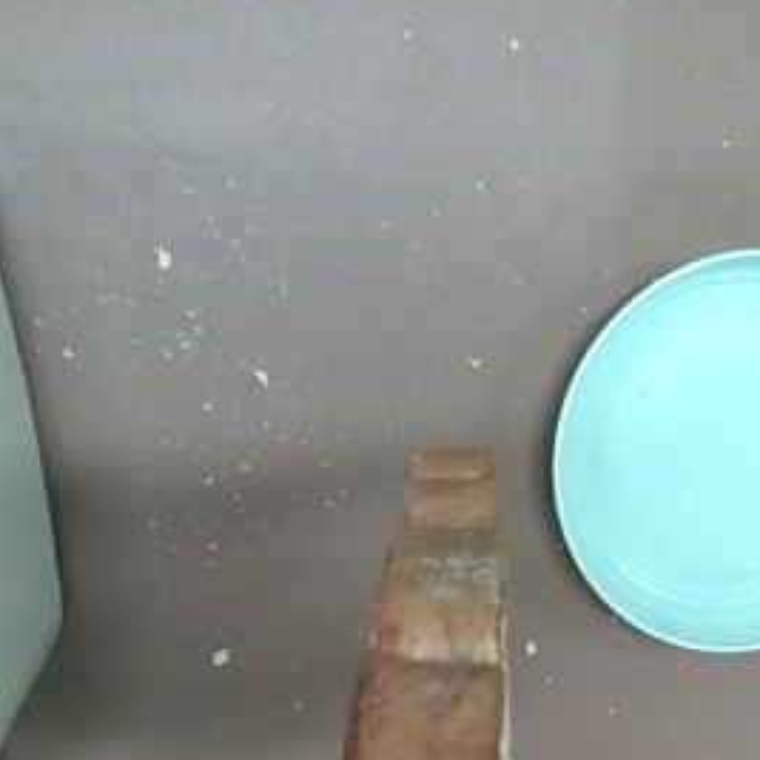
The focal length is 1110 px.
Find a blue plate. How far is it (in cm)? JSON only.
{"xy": [744, 425], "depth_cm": 54.8}
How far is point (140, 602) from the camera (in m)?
0.510
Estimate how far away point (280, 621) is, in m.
0.527
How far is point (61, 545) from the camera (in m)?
0.497
